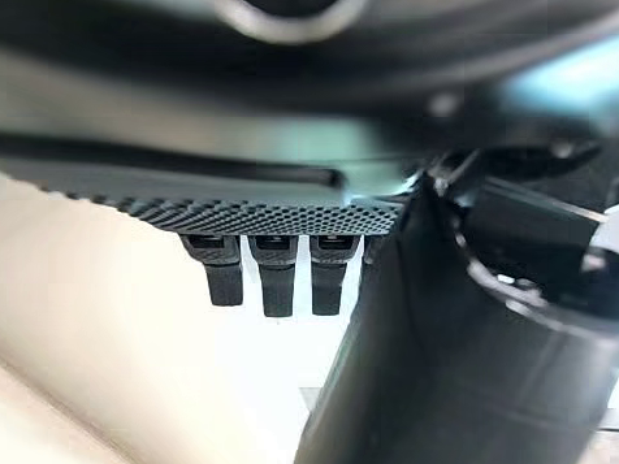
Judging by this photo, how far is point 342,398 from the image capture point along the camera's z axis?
68mm

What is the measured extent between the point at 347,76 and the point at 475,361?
0.132 feet

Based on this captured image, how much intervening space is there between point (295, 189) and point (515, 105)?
0.033m

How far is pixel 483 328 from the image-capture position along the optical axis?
5.1 centimetres

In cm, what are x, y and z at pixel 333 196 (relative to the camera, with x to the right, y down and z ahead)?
(0.4, -0.6, 7.1)

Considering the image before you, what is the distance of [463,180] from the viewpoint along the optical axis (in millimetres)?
57

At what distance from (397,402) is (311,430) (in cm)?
2.6

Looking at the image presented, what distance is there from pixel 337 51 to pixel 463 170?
2.5 centimetres

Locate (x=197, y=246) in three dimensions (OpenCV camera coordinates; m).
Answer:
(-0.037, 0.005, 0.131)

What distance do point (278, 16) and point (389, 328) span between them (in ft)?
0.144

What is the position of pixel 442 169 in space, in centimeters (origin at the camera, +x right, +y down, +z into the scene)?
(2.0, -0.9, 6.0)

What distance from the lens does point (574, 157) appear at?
0.054 meters

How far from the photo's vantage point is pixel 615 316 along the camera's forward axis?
49mm

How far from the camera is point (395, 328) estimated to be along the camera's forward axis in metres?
0.060

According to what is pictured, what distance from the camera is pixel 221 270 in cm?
15.8

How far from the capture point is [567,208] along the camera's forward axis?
0.054 m

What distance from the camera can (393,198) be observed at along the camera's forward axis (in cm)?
7.6
